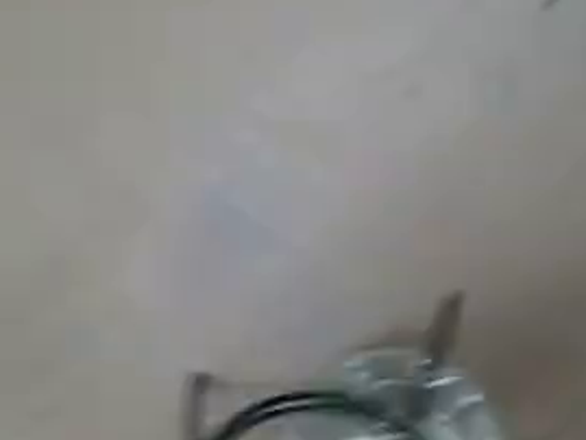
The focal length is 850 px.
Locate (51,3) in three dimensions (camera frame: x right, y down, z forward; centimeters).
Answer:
(-9.8, -8.7, 35.4)

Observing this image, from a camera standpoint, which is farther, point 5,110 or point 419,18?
point 5,110

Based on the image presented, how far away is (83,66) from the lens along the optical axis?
353 millimetres

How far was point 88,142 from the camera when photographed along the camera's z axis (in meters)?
0.35

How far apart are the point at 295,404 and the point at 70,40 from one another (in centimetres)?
17.6

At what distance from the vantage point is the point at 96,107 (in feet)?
1.16

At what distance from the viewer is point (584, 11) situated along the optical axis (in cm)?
32.8

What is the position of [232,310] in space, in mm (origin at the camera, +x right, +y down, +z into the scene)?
(-25, 38, 350)

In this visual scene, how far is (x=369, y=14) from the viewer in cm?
33.8

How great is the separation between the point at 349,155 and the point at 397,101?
0.093 ft

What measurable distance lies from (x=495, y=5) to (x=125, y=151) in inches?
6.24

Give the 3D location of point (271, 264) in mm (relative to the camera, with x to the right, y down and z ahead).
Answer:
(-9, 19, 347)

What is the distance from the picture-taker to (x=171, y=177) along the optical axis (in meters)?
0.35

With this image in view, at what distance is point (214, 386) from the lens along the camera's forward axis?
1.154 feet

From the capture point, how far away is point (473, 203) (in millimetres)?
336

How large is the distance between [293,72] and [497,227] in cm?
10.2

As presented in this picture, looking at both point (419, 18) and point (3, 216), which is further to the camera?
point (3, 216)

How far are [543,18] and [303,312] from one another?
0.15 meters

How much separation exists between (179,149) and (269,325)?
81 millimetres

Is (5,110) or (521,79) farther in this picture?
(5,110)

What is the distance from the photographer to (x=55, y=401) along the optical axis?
0.36 meters
